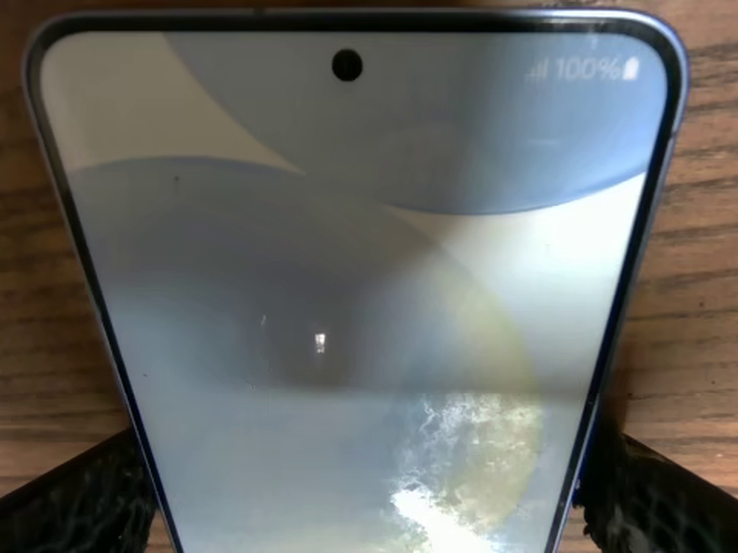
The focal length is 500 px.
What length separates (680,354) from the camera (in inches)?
3.26

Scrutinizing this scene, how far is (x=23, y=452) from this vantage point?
10.0 cm

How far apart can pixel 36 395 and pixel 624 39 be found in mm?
109

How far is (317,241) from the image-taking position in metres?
0.068

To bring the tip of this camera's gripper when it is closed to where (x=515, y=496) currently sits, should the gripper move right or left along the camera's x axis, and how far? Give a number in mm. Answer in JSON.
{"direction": "right", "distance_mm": 25}

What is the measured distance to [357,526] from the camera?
0.310 ft

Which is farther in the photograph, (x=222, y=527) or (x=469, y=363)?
(x=222, y=527)

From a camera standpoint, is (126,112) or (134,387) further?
(134,387)

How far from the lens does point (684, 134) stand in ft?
0.216

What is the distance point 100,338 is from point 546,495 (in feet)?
0.272

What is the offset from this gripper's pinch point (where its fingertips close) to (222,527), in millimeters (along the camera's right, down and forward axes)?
(-30, 15, 2)

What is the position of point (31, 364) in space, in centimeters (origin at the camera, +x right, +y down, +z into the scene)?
(-6.0, 1.6, 8.9)

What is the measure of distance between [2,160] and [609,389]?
4.03 inches

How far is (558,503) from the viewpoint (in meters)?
0.090

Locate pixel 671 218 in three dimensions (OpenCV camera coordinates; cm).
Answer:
(4.4, -0.8, 7.1)

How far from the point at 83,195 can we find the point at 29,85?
0.58 inches

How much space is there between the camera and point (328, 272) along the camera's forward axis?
0.229 ft

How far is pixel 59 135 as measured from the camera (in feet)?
0.210

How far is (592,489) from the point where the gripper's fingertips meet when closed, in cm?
4.4

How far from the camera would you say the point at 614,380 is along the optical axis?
0.281 ft

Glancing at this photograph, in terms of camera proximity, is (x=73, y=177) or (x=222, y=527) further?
(x=222, y=527)

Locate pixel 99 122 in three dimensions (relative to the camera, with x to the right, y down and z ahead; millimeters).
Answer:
(-34, -19, 63)

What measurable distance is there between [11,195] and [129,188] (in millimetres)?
22
